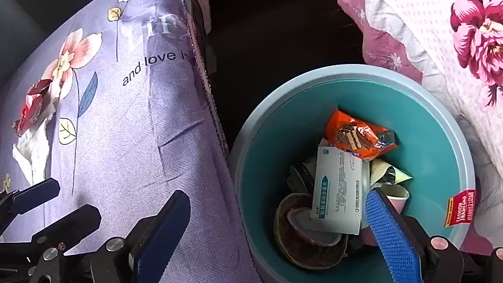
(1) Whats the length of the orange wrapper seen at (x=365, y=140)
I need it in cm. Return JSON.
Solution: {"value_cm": 9.0}
